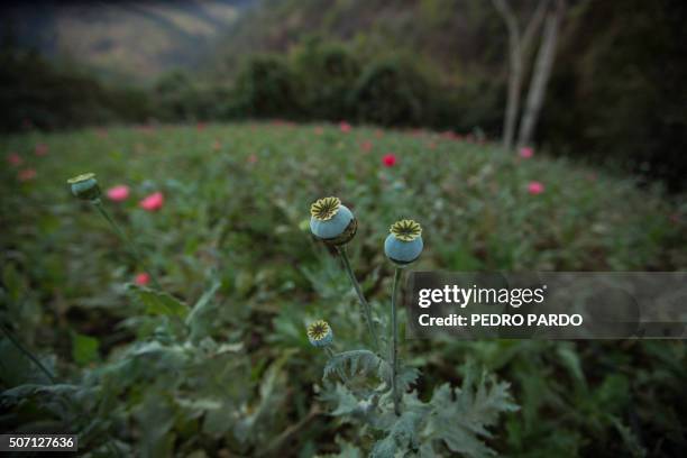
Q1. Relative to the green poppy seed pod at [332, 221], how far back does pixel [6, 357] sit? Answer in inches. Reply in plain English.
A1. Subtracting the depth of the green poppy seed pod at [332, 221] from that of pixel [6, 357] gives 7.4 inches.

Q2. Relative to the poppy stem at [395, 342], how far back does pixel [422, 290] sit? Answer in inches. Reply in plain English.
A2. Subtracting the depth of the poppy stem at [395, 342] from that of pixel [422, 290] gives 5.5 inches.

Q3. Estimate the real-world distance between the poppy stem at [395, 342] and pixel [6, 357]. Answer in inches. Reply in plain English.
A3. As the crow flies, the poppy stem at [395, 342] to pixel [6, 357] is 20.9 inches.

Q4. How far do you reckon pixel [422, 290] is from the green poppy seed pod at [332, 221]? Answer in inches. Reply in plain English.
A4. The vector from pixel [422, 290] to the green poppy seed pod at [332, 221] has a length of 8.7 inches.

